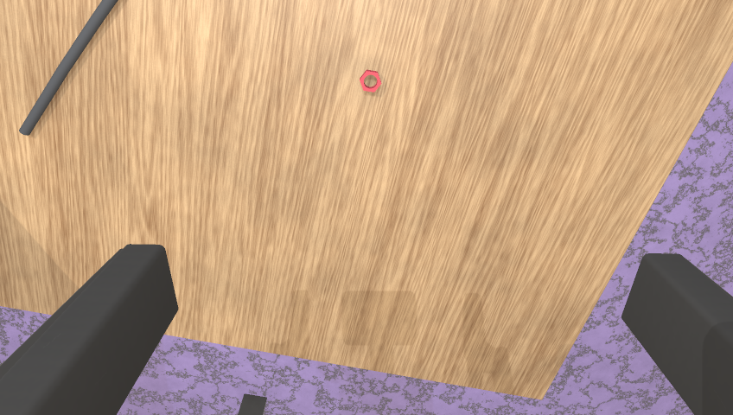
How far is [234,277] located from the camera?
1.202 feet

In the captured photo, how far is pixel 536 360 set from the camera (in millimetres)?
407

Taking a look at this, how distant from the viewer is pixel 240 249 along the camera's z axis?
35.5 centimetres

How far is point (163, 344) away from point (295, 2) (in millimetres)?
1617

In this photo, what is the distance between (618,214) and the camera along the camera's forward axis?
1.123ft

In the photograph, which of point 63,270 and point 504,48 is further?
point 63,270

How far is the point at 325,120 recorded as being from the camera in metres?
0.310

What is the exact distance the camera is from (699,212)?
4.501 ft

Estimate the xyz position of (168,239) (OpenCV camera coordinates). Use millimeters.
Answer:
(-158, 26, 351)

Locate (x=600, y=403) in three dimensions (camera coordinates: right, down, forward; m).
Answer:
(0.919, 0.770, 1.729)

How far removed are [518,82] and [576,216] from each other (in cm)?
11.8

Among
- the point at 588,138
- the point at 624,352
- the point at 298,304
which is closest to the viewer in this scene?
the point at 588,138

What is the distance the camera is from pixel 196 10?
280 mm

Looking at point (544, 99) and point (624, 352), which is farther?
point (624, 352)

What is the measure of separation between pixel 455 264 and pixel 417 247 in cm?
3.7

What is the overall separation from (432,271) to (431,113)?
0.433 feet

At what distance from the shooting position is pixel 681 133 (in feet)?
1.032
